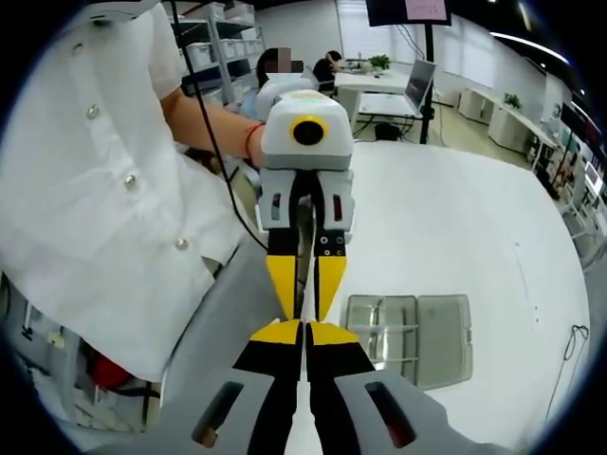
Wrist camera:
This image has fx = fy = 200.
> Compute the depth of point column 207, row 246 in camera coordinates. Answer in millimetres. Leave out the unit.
207
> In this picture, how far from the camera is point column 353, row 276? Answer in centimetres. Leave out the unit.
37.0
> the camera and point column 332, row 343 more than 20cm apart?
no
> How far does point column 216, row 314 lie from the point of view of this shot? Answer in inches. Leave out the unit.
9.0
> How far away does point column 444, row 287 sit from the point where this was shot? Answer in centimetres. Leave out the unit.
31.6
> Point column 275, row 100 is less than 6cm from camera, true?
no
